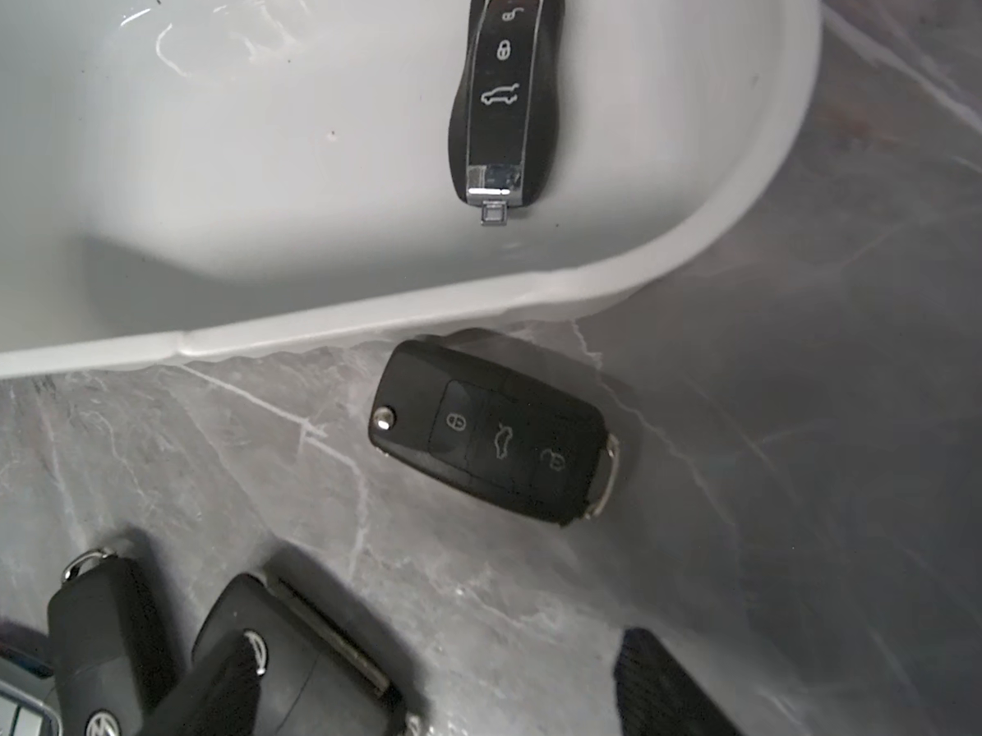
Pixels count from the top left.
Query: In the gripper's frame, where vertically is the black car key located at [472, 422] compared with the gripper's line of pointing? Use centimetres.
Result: Go 0.3 cm up.
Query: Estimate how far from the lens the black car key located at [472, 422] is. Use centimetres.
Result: The depth is 15.1 cm.
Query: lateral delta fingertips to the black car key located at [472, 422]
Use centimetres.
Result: Should be 1.4 cm right.
